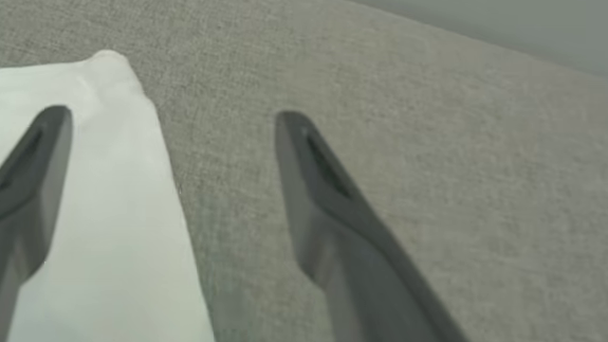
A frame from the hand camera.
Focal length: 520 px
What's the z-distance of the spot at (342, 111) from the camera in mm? Approximately 207 millimeters.
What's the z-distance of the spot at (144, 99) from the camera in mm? Approximately 173 millimeters.
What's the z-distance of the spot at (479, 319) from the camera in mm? Approximately 181 millimeters.
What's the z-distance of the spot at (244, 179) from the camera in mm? Approximately 173 millimeters.
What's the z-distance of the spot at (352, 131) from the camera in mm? Approximately 203 millimeters.
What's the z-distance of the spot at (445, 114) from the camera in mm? Approximately 228 millimeters.
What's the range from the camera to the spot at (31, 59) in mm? Approximately 166 millimeters.
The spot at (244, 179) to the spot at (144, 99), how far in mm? Approximately 44 millimeters.
